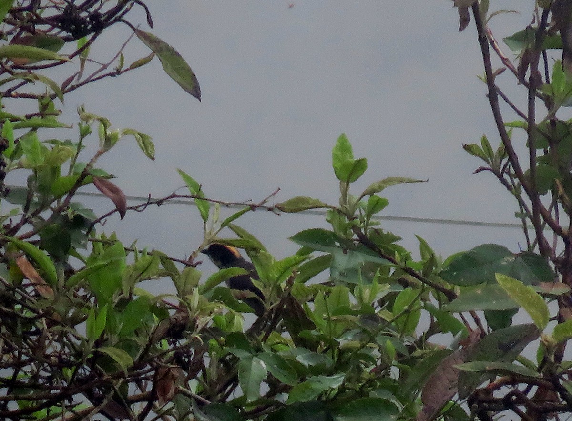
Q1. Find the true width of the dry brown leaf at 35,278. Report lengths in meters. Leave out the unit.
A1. 0.020

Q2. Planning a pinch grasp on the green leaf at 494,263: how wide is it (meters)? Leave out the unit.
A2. 0.061

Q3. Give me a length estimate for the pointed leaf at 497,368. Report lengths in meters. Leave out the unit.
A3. 0.115

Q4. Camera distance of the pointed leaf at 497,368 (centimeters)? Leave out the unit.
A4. 121.8

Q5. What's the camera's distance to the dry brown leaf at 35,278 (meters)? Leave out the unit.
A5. 1.583

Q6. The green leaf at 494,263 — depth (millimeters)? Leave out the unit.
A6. 1404

